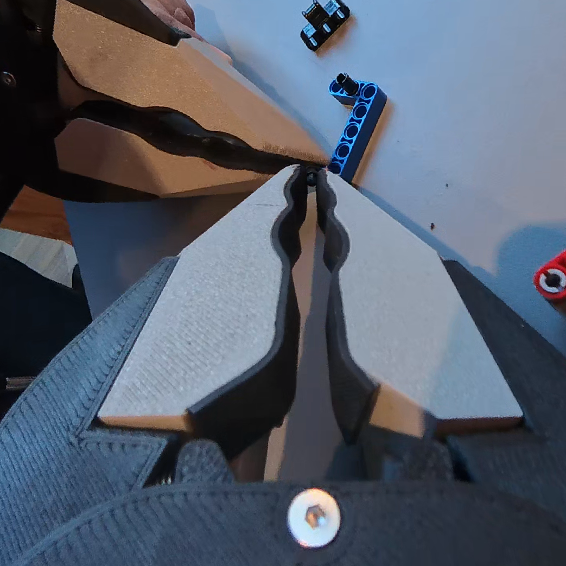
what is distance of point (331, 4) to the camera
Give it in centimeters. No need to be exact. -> It's 17 cm away.
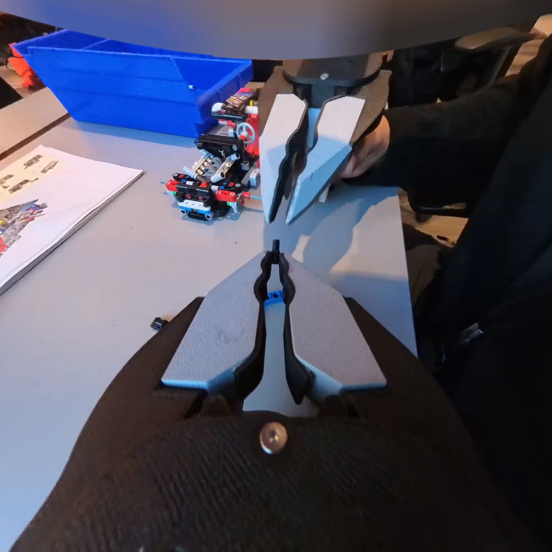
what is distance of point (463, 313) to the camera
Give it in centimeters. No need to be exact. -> It's 19 cm away.
